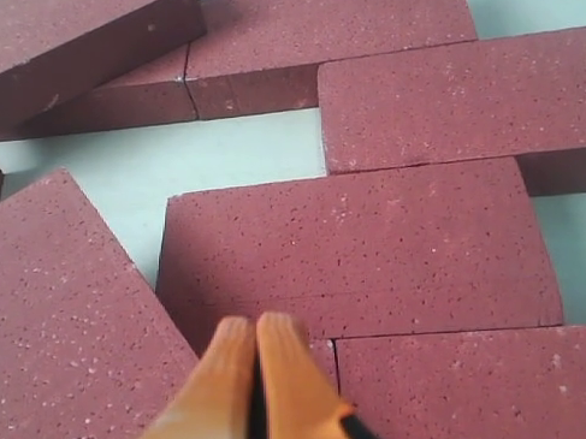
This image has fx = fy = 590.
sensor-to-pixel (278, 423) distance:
3 inches.
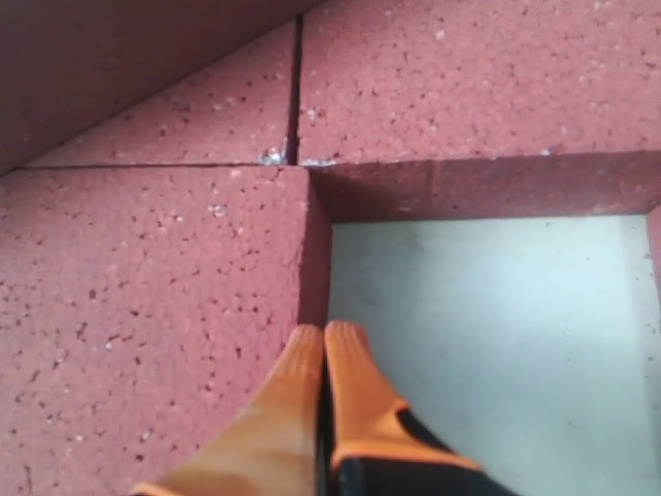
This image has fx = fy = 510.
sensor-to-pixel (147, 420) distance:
5 inches.
